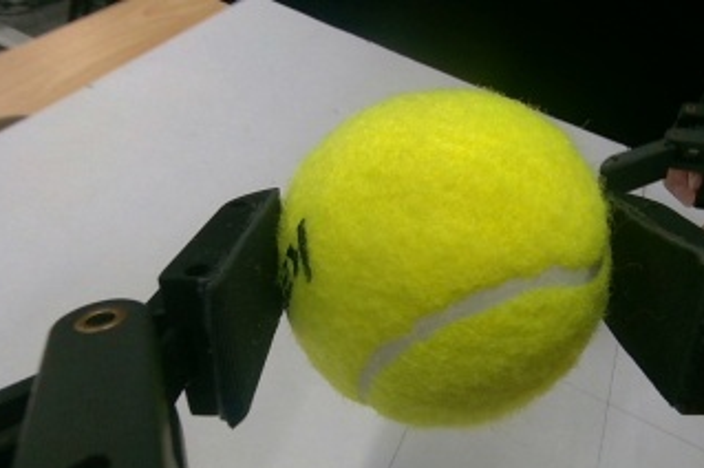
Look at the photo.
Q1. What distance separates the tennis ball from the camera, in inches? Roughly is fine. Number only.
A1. 3

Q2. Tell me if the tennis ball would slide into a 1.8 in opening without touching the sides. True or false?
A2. false

